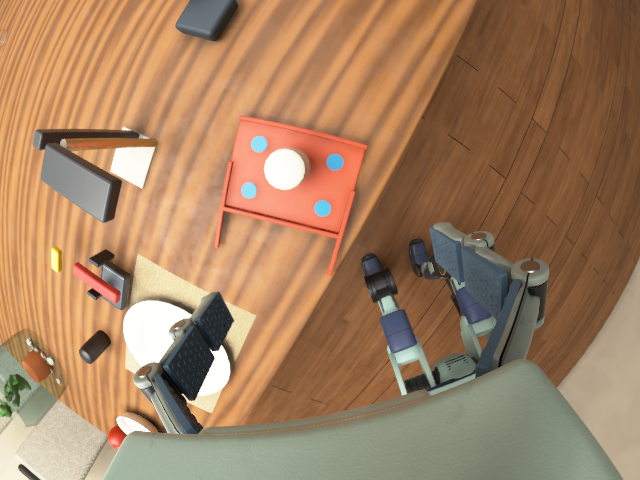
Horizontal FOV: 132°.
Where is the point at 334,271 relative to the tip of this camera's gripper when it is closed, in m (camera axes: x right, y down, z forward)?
(0.024, 0.036, 0.348)

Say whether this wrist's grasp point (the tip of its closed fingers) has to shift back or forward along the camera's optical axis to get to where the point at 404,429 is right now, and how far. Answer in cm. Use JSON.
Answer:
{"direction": "back", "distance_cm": 13.4}

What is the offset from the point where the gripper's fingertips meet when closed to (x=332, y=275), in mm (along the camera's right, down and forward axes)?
(20, 44, 351)

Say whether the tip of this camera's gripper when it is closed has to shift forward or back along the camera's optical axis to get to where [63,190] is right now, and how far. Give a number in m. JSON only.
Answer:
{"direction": "forward", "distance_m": 0.036}

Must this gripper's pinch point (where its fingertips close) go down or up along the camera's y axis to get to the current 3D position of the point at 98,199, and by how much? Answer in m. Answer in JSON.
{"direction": "up", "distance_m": 0.063}

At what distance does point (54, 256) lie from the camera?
0.419 meters

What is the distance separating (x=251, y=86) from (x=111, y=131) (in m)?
0.257

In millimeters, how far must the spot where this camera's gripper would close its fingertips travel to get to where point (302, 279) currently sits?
359

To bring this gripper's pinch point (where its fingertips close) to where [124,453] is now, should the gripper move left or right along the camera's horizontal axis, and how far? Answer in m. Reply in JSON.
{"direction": "left", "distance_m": 0.048}

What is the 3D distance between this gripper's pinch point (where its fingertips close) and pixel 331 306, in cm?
131.6

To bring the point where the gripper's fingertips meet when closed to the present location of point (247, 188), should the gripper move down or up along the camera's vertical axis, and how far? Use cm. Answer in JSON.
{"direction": "up", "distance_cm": 11.1}

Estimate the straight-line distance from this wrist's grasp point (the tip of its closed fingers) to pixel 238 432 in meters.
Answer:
0.124

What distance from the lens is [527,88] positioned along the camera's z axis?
3.487ft

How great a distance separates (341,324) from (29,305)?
1.488 meters

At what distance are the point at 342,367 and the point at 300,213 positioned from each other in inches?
54.75

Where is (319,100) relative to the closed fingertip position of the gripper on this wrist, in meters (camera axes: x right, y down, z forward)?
(-0.005, -0.258, 0.256)

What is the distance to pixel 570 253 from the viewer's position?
4.433 ft

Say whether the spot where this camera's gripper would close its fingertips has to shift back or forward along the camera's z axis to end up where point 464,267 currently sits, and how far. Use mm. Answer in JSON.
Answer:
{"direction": "back", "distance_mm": 47}

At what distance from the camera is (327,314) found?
1.457 m

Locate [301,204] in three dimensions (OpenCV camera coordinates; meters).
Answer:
(-0.032, -0.061, 0.469)
